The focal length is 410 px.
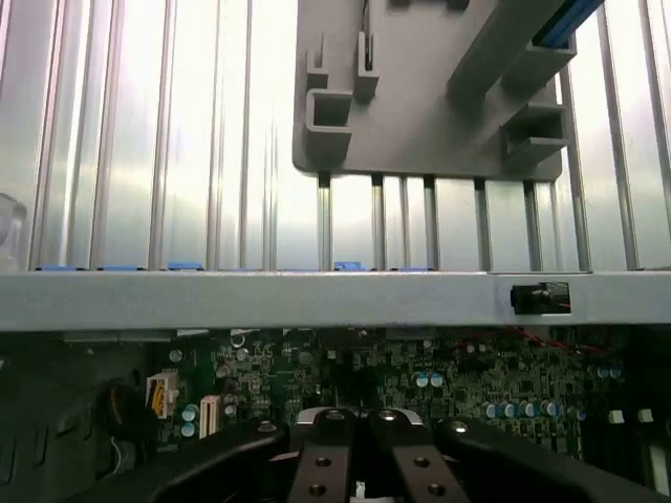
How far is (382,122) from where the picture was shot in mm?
313

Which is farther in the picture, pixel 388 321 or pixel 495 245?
pixel 495 245

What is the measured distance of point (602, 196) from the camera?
32.4 centimetres

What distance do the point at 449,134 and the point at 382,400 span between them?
0.662ft

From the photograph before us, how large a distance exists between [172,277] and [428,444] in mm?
82

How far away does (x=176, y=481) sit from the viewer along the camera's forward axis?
3.11 inches

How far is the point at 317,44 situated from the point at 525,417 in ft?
0.982

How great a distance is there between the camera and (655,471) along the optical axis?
271mm

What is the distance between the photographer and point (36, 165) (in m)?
0.287

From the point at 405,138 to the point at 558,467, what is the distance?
0.265 m

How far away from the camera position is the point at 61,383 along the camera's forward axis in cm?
16.7

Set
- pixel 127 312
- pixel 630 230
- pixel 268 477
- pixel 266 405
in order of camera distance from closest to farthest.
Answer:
pixel 268 477, pixel 127 312, pixel 266 405, pixel 630 230

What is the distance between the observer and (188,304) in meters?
0.119

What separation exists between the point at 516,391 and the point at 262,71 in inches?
11.62

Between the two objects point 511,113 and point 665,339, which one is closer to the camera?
point 665,339

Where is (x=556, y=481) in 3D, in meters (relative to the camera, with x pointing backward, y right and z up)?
(-0.080, 0.043, -0.044)

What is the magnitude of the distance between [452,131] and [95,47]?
0.911 ft

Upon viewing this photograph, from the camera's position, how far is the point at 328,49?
31.8 centimetres

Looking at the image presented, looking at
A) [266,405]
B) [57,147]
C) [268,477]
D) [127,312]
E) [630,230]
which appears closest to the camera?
[268,477]

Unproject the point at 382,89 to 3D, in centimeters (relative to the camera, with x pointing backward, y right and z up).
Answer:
(-31.8, 3.7, 12.9)

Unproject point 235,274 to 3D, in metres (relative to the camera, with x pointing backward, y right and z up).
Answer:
(-0.122, -0.029, -0.005)

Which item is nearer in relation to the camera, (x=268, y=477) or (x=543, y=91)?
(x=268, y=477)

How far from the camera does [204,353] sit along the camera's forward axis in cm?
26.1
